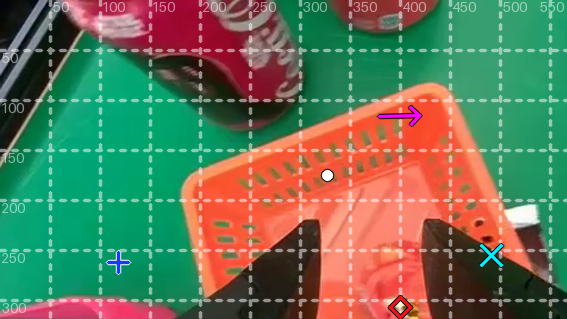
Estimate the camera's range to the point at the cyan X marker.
about 7.9 centimetres
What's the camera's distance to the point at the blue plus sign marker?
about 24.5 centimetres
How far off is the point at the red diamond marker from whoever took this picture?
about 17.9 centimetres
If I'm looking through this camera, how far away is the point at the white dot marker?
about 20.3 centimetres
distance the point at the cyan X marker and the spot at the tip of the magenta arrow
about 10.2 centimetres
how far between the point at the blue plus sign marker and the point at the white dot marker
about 13.1 centimetres
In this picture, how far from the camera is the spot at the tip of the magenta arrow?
about 17.3 centimetres
